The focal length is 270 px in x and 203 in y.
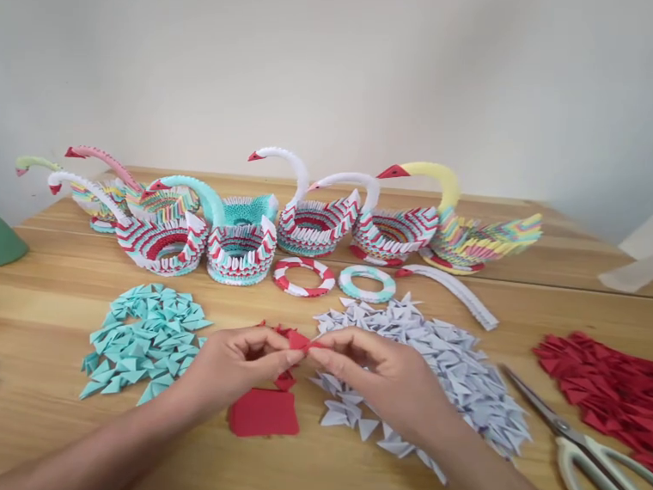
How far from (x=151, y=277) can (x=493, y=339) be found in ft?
1.64

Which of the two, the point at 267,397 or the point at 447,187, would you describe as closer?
the point at 267,397

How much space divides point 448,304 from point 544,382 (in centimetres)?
13.5

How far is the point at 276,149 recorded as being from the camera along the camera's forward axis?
355 mm

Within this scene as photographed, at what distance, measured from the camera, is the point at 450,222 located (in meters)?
0.49

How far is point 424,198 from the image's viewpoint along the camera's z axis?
27.46 inches

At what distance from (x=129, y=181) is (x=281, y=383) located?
456 mm

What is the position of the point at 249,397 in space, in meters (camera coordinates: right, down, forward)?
(-0.082, 0.213, 0.286)

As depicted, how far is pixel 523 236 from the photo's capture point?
1.740 feet

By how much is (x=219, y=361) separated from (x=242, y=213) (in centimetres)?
35.6

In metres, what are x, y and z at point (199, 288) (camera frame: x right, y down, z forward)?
(-0.190, 0.089, 0.379)

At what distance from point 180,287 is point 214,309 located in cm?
7.3

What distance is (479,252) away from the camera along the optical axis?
513 millimetres

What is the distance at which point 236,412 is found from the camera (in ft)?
0.89

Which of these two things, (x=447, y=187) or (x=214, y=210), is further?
(x=447, y=187)

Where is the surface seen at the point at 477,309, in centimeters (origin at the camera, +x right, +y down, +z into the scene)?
(20.1, 11.9, 47.5)

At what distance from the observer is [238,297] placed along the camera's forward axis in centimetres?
38.5

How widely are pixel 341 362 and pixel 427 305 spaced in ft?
0.90

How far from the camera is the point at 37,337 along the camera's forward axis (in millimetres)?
255

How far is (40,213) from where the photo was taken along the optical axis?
41.6cm
